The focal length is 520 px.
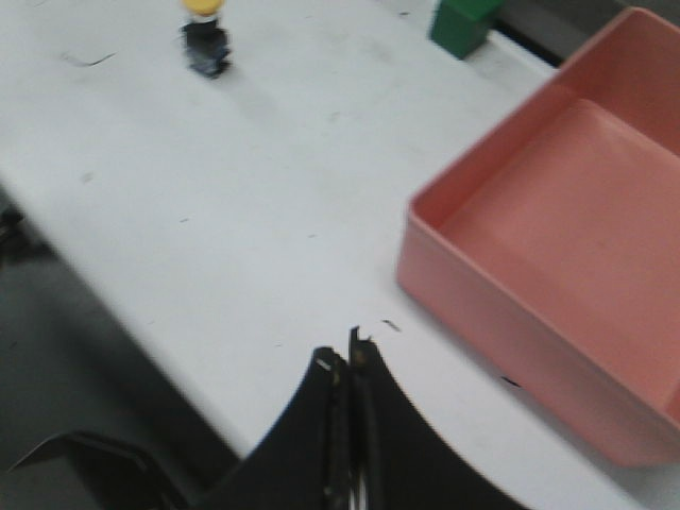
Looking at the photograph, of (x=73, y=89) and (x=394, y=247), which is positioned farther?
(x=73, y=89)

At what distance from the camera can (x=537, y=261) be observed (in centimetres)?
43.7

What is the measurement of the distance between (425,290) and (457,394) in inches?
3.08

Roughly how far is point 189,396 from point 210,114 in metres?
0.262

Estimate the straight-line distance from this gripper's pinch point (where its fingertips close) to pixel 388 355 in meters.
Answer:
0.283

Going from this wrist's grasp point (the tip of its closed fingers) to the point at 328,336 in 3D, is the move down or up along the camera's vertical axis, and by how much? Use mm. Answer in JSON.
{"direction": "down", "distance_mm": 39}

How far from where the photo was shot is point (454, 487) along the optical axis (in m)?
0.064

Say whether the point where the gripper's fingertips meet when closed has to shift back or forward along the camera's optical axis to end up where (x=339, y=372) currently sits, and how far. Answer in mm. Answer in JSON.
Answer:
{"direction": "back", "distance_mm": 19}

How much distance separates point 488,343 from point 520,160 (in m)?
0.199

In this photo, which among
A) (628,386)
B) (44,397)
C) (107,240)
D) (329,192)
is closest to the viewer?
(628,386)

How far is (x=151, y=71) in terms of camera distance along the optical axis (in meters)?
0.514

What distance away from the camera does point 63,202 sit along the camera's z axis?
432 millimetres

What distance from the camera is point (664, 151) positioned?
50.8 cm

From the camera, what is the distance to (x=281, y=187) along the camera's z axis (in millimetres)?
461

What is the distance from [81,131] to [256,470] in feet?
1.560

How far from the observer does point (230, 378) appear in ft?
1.225

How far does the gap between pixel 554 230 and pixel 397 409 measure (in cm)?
41.2

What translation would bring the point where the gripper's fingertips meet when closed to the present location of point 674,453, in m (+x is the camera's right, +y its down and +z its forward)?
(0.189, 0.088, 0.183)

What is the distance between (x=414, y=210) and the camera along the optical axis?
0.355 m

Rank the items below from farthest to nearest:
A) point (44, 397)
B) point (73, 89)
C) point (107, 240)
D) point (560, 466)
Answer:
1. point (44, 397)
2. point (73, 89)
3. point (107, 240)
4. point (560, 466)

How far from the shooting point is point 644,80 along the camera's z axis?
48.2cm

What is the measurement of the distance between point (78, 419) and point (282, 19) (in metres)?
0.914

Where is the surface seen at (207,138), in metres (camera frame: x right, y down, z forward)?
(-0.118, -0.095, 0.480)

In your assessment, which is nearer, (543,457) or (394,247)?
(543,457)

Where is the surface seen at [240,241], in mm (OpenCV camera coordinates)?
(-79, -1, 429)

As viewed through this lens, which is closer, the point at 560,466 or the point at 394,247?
the point at 560,466

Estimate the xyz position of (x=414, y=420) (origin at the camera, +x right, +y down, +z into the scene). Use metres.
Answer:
(0.012, 0.028, 0.081)
